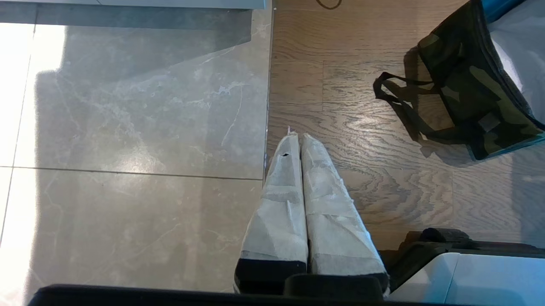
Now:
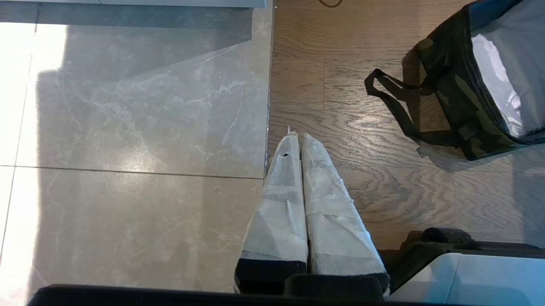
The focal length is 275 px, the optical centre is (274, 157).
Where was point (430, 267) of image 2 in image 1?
[426, 269]
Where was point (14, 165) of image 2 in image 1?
[12, 166]
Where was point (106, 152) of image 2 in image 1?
[105, 153]
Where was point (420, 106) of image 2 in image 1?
[418, 108]
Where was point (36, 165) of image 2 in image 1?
[35, 166]
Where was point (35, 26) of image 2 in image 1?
[34, 27]
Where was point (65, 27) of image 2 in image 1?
[64, 28]
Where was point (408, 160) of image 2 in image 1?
[407, 161]
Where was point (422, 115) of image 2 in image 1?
[420, 116]
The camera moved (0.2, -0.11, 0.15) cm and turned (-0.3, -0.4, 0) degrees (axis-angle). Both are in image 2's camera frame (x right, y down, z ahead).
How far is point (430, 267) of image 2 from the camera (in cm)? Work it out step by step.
Same point in image 1: (426, 269)
Lens distortion: small
Corrected for the turn = (426, 269) rotated by (0.3, 0.4, 0) degrees = (428, 268)
Parallax in x = 428 - 430 = -2 px, too small to triangulate
Depth: about 37.2 cm
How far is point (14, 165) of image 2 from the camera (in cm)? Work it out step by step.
Same point in image 1: (12, 166)
Lens distortion: small
Corrected for the turn = (12, 166) rotated by (0.3, 0.4, 0) degrees = (16, 165)
Parallax in x = 16 - 14 = 2 px, too small to triangulate
Depth: about 66.2 cm
